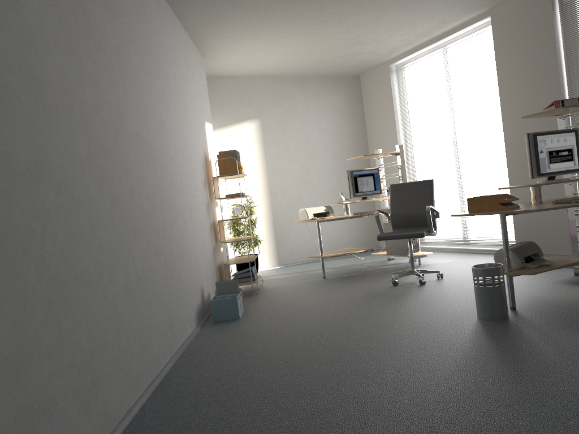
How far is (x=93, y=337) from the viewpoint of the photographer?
226 cm

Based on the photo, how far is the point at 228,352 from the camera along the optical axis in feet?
11.4

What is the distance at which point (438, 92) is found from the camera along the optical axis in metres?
7.08

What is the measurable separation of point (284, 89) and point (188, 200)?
3.96m

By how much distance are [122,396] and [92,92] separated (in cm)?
156

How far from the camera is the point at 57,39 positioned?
7.46ft

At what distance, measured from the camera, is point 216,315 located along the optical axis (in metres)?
4.52

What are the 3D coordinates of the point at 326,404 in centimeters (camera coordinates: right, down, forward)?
(18, 90, 240)

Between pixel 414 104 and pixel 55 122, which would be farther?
pixel 414 104

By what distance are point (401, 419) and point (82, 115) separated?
204 cm

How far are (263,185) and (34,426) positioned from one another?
243 inches

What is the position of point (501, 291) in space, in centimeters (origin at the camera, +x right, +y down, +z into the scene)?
(147, 52, 347)

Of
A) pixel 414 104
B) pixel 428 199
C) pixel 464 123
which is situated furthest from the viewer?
pixel 414 104

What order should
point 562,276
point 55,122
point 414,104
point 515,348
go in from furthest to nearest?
point 414,104 > point 562,276 > point 515,348 > point 55,122

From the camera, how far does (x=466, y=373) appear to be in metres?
2.57

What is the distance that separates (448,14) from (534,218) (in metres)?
2.63

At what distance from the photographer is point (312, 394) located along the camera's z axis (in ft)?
8.39

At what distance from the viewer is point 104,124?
2728mm

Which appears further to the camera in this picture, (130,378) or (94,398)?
(130,378)

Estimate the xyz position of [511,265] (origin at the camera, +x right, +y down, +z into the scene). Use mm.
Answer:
(1657, 360, 3735)

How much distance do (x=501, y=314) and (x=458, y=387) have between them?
1250 millimetres

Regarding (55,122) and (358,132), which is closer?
(55,122)

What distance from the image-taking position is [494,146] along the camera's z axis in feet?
20.8
